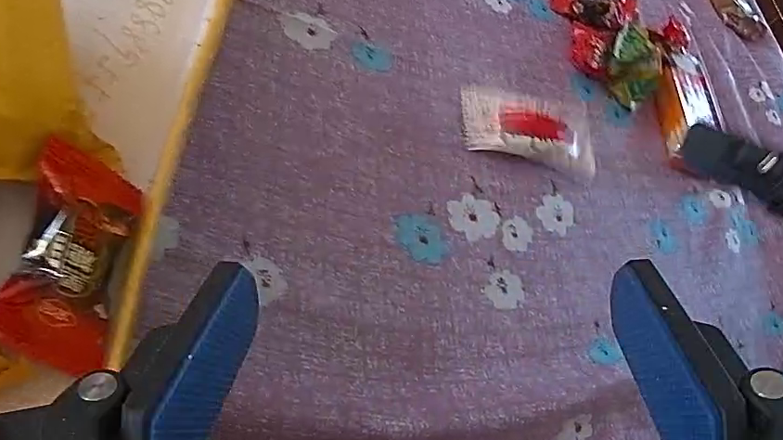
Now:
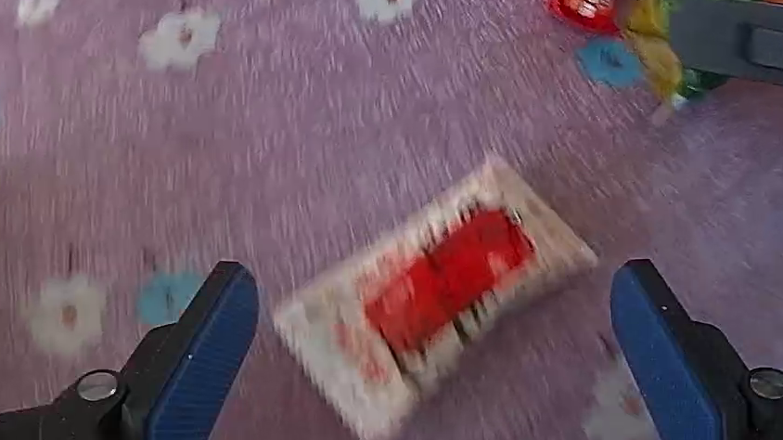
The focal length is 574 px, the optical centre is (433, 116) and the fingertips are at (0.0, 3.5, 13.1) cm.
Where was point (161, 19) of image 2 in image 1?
out of view
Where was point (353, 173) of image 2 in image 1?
[467, 60]
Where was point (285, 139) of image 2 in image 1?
[440, 28]
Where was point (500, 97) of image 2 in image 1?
[534, 70]
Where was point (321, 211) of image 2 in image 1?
[450, 63]
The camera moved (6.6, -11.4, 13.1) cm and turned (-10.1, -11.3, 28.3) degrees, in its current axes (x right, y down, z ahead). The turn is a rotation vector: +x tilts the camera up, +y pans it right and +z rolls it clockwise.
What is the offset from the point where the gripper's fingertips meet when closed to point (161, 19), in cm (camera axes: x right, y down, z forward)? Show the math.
Match in image 1: out of view, so can't triangulate
Depth ≈ 17.4 cm
Right of the camera ≈ -9.0 cm
Down from the camera ≈ -3.2 cm
Offset = (right, down, depth) - fingertips = (-9.0, -3.2, 17.4) - (0.0, 3.5, 13.1) = (-9.0, -6.7, 4.3) cm
Between the fingers? no
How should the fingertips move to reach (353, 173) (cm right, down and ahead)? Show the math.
Match in image 1: (467, 60)
Lens distortion: small
Corrected for the turn = (467, 60) rotated by (10.1, 11.3, -28.3) degrees = (524, -83)
Disparity in y = -83 - 173 = -256 px
Pixels from centre = -83 - 116 = -199 px
Depth = (focal length × move down - pixels from centre × move ahead) / disparity = (574 × (-11.4) - (-199) × 13.1) / (-256) = (-6543.6 - (-2606.9)) / (-256) = -3936.7 / (-256) = 15.4 cm
Right of the camera = (x - centre x) × depth / focal length = (353 - 433) × 15.4 / 574 = -2.1 cm
Down from the camera = (y - centre y) × depth / focal length = (173 - 116) × 15.4 / 574 = 1.5 cm
Offset = (right, down, depth) - fingertips = (-2.1, 1.5, 15.4) - (0.0, 3.5, 13.1) = (-2.1, -2.0, 2.3) cm
Between the fingers? no
